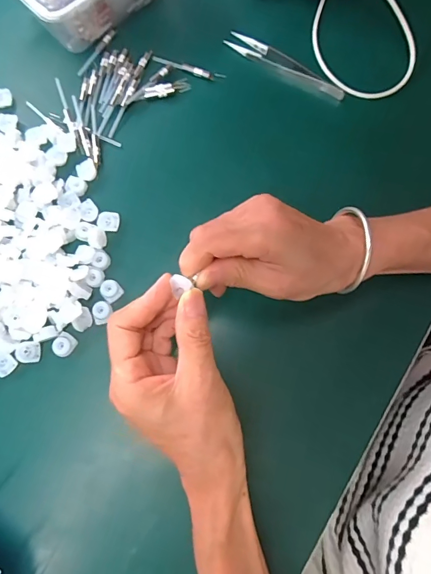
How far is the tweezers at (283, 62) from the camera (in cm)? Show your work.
Edge pixels: (230, 36), (341, 101)
Real size parallel to the image plane ≈ 12.3 cm
Apparent size = √((341 - 230)² + (101 - 36)²) = 129 px
Focal length ≈ 410 px
Depth = focal length · real size / apparent size = 410 · 12.3 / 129 = 39.1 cm
